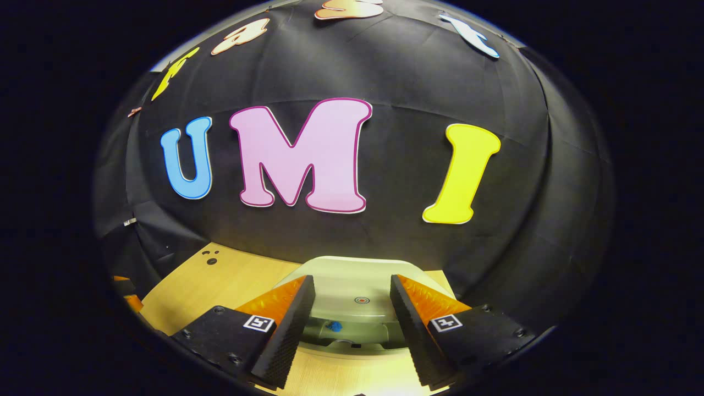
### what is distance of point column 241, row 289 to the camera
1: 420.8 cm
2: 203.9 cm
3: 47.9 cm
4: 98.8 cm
3

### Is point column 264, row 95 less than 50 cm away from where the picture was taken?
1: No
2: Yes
2

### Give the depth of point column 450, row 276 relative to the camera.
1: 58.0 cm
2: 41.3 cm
1

